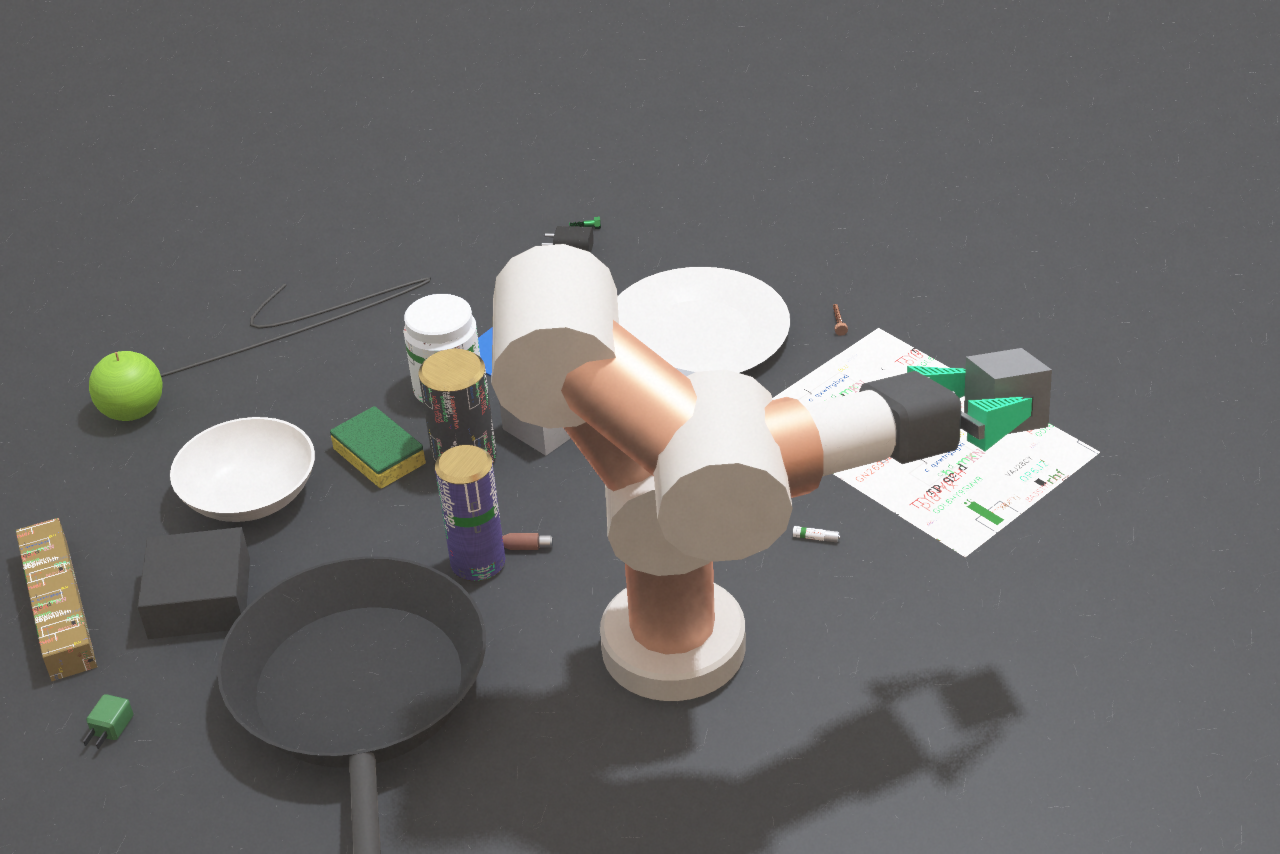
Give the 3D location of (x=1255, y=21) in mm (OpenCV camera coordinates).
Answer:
(828, -545, 2546)

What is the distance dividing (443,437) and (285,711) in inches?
13.18

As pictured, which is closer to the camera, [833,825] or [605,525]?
[833,825]

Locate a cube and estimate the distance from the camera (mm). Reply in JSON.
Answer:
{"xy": [1010, 382], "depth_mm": 1519}

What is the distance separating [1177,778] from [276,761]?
77.3cm

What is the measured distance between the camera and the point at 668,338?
2078mm

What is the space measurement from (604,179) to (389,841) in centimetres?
100.6

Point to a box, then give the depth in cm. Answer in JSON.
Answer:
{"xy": [55, 600], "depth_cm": 177.3}

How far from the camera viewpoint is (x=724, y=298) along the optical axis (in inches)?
83.62

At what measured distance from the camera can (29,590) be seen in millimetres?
1785

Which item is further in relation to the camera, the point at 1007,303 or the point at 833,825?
the point at 1007,303

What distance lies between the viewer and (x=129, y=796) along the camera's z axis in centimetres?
163.5

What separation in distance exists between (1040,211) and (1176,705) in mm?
764

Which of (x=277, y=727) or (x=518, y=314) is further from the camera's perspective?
(x=277, y=727)

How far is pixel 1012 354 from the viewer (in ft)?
5.11

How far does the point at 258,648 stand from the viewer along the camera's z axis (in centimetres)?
173.7

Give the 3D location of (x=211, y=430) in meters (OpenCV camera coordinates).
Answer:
(-0.439, 0.004, 1.939)

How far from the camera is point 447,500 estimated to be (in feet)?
5.73

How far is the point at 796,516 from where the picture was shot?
1.86 meters
